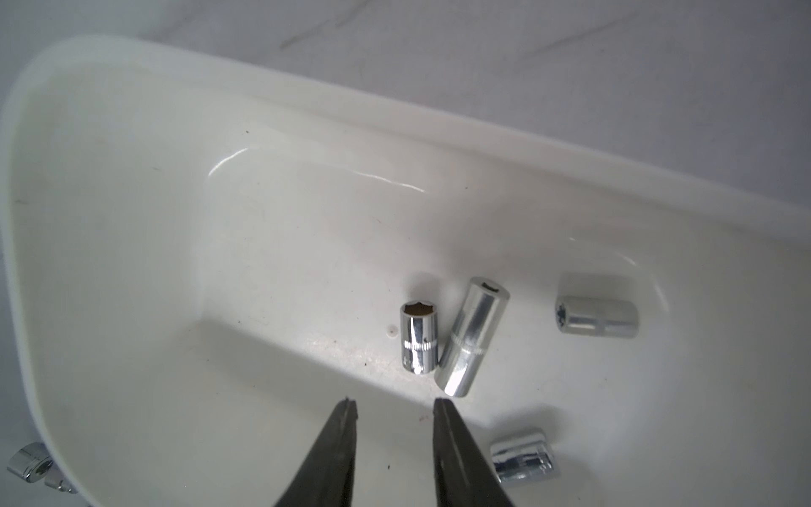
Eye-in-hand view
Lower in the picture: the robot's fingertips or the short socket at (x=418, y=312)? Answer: In the picture, the robot's fingertips appear lower than the short socket at (x=418, y=312).
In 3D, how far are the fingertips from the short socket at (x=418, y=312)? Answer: It measures 4.1 centimetres.
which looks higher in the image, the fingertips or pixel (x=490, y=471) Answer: In the image, the fingertips appear higher than pixel (x=490, y=471).
